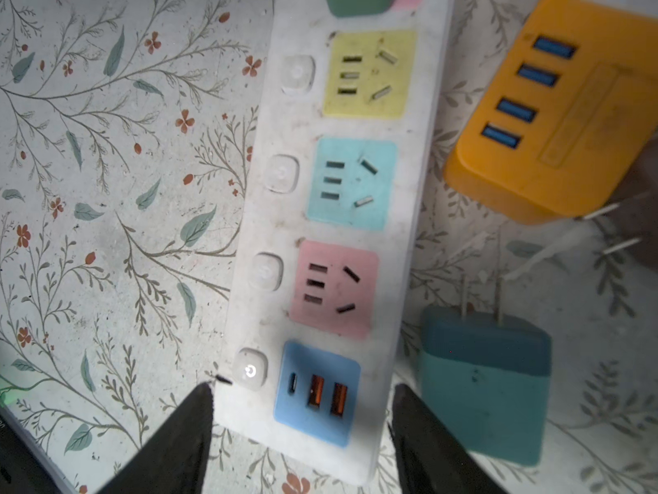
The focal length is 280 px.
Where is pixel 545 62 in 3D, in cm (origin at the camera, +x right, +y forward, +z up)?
(7.4, 10.2, 6.0)

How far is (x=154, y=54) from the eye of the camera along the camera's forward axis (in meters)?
0.179

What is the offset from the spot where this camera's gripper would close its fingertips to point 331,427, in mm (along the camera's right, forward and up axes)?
(9, 22, -21)

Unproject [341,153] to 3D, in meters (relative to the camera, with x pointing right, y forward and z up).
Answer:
(0.005, 0.118, 0.037)

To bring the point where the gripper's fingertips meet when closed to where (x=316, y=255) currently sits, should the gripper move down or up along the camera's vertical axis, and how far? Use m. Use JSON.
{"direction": "up", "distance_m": 0.046}

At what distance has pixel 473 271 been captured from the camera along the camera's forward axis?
0.134 metres

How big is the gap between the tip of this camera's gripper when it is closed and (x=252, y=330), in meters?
0.043

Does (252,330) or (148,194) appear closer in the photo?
(252,330)

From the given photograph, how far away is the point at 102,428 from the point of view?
0.604 ft

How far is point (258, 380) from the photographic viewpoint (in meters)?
0.125

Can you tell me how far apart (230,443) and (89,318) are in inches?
5.33

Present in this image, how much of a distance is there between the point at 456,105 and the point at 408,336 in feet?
0.347

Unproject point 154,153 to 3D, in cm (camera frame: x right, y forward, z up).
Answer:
(-12.0, 17.8, 6.0)

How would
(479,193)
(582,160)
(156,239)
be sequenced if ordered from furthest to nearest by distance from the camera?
1. (156,239)
2. (479,193)
3. (582,160)

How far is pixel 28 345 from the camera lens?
0.204m

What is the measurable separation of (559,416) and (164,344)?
0.209 meters

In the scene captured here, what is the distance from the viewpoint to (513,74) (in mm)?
104

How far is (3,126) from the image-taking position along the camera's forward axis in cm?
21.8

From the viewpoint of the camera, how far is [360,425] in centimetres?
11.5

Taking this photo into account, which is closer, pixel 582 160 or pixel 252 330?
pixel 582 160

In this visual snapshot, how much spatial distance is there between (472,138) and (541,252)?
0.193ft

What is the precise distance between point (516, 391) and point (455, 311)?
3.3 cm

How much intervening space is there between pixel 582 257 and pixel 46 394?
1.146ft

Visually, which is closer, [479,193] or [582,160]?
[582,160]

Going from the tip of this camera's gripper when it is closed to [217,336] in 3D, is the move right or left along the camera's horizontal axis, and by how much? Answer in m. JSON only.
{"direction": "left", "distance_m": 0.060}

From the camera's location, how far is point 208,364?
16.5 cm

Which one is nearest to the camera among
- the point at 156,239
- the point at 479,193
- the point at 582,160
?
the point at 582,160
